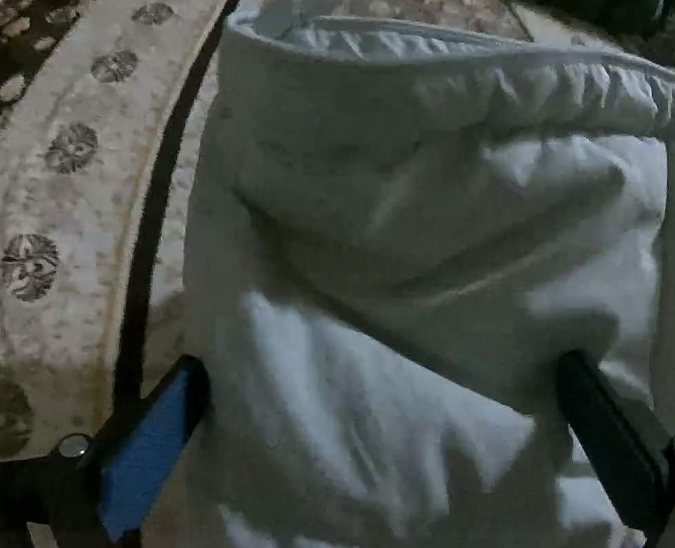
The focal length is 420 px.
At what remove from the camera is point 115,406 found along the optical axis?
0.204m

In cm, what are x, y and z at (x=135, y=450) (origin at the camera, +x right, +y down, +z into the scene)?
(-4.3, 3.7, 7.7)

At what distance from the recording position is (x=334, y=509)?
0.096m

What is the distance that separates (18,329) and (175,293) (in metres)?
0.109

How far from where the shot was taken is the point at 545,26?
56.9cm

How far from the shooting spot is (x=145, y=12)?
1.216 ft

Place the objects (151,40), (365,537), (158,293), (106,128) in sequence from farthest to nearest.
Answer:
1. (151,40)
2. (106,128)
3. (158,293)
4. (365,537)

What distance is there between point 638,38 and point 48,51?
3.421ft

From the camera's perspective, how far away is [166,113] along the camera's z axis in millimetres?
308

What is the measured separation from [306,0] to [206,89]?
21.0 cm

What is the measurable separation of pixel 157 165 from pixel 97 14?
26.5 centimetres

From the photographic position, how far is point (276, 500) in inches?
3.86

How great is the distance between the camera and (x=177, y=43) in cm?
35.2

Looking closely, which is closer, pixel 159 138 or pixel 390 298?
pixel 390 298

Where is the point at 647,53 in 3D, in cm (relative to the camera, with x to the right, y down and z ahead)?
(65.0, -46.0, 63.2)

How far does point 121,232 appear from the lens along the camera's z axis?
0.254 metres

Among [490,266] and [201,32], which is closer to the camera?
[490,266]

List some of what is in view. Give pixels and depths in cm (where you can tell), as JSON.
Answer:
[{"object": "bed", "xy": [57, 185], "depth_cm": 25.7}, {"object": "jacket", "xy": [449, 227]}]
